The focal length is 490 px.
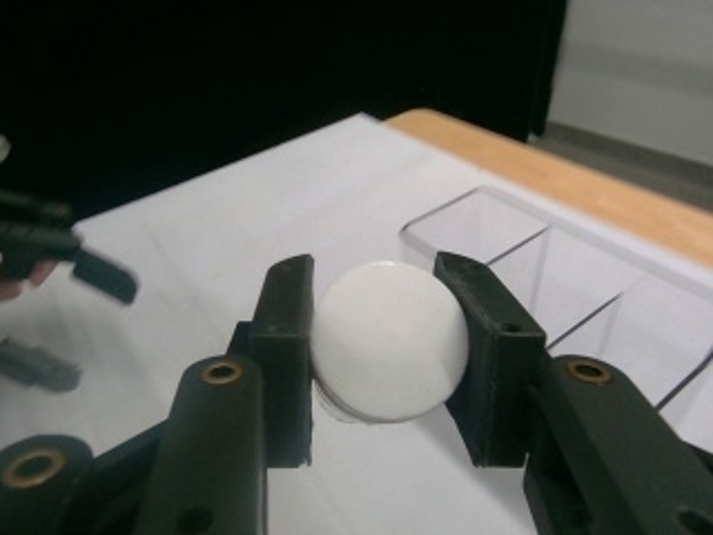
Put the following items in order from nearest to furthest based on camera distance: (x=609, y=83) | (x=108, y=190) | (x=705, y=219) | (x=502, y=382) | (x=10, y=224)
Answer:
(x=502, y=382)
(x=10, y=224)
(x=705, y=219)
(x=108, y=190)
(x=609, y=83)

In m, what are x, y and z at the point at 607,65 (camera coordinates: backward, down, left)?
(-1.576, -0.643, -0.796)

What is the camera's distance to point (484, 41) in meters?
1.137

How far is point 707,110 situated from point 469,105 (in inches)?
30.58

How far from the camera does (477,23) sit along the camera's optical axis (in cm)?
110.5

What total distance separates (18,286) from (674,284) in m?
0.343

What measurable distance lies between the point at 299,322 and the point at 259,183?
44.6 cm

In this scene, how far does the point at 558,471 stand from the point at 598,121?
1.870 m

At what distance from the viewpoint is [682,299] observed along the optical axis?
20.5 centimetres

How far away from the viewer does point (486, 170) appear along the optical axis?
1.630 ft

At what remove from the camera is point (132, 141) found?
0.723m

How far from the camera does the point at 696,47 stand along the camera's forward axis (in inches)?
54.71

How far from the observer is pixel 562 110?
1.754 meters

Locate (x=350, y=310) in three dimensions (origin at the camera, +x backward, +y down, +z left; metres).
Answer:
(-0.084, 0.008, 0.001)

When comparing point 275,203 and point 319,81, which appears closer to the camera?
point 275,203

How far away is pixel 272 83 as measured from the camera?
83.1 centimetres

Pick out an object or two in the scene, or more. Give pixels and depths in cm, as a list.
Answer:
- white-capped bottle [391, 339]: 8.3 cm

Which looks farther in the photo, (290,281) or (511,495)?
(511,495)
